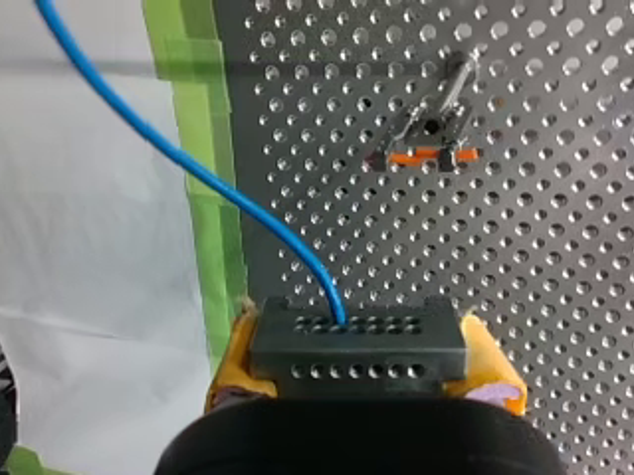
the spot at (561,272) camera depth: 384 millimetres
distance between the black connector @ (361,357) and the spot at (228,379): 25 millimetres
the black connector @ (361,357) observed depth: 109 millimetres
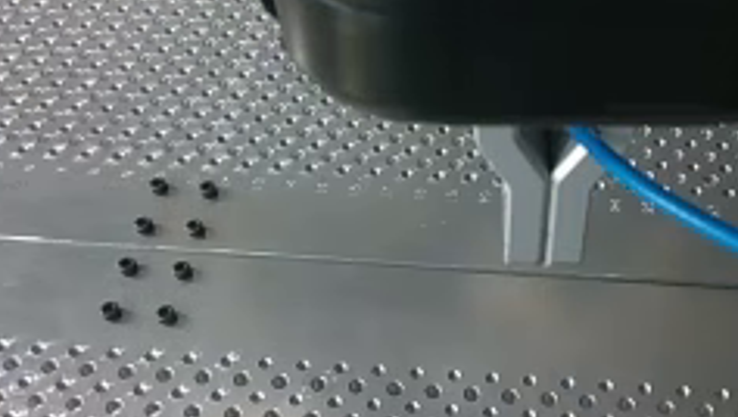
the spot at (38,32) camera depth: 694 millimetres
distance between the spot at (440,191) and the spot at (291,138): 106 millimetres
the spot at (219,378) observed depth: 506 millimetres
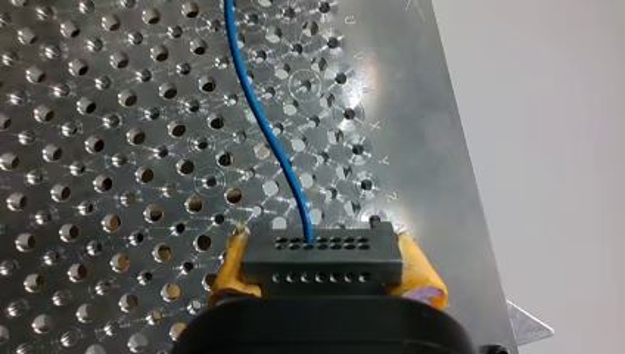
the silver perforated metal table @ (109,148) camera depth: 222 millimetres
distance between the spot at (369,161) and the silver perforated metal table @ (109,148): 133 millimetres
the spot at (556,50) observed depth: 267 millimetres
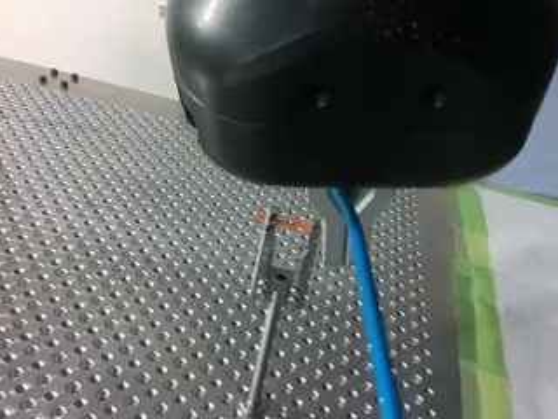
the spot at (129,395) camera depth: 363 millimetres
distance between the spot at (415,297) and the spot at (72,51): 974 millimetres
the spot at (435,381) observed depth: 416 millimetres
